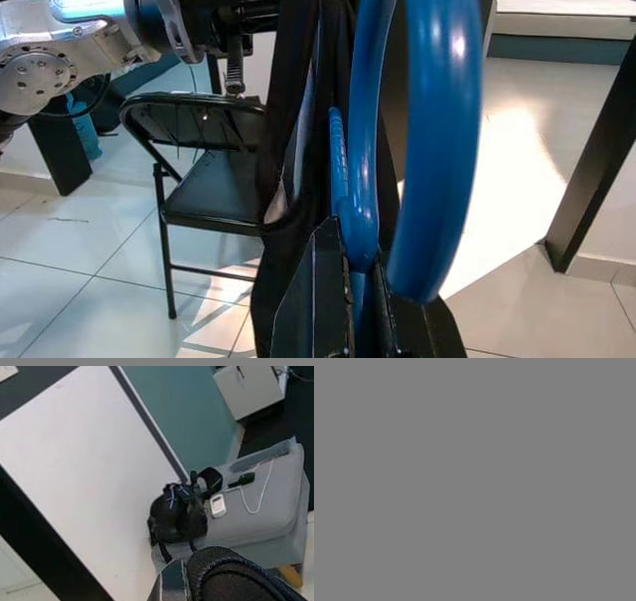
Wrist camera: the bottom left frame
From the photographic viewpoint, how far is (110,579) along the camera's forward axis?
3.650 feet

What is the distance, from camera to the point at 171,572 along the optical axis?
84 millimetres

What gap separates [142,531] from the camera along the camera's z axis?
1.306 meters

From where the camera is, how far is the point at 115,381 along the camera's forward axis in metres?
1.475

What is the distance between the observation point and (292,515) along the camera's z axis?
1119 mm

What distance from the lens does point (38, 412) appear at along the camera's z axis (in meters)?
1.115

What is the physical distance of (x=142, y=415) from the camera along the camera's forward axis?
155.1 cm

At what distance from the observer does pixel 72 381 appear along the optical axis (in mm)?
1281

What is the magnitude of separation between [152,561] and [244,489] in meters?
0.378

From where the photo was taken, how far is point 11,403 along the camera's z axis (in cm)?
105.4

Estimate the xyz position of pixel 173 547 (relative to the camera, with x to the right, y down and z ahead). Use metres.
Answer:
(0.050, 0.205, 1.256)

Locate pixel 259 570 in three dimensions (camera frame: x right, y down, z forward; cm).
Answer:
(2.1, 1.8, 8.2)

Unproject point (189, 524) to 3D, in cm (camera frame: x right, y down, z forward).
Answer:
(9.8, 12.3, 119.3)
